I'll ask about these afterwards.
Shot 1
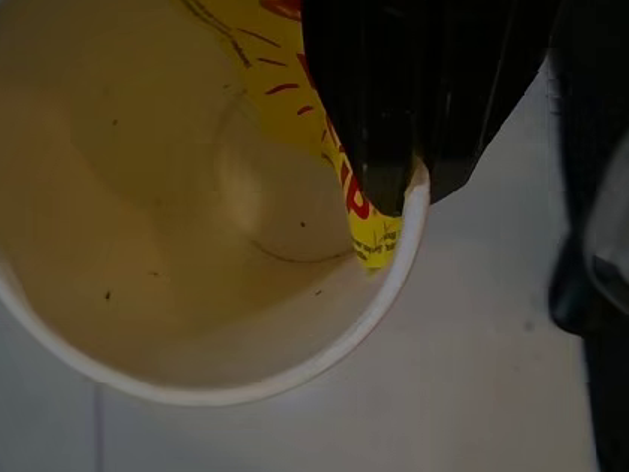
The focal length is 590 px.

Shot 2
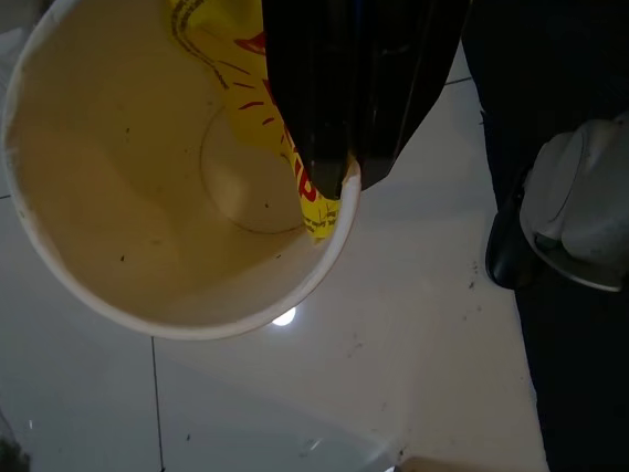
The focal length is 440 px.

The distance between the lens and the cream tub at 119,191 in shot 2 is 5.3 inches.
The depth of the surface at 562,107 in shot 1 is 23.8 inches.
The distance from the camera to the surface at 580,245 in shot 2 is 9.9 inches.
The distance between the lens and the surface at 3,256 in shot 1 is 4.2 inches.
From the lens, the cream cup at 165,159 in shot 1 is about 6.3 inches away.
